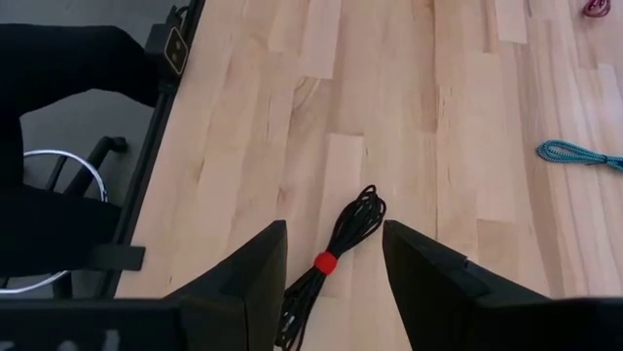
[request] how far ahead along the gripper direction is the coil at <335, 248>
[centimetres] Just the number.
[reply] 18.0
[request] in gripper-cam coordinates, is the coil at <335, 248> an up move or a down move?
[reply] down
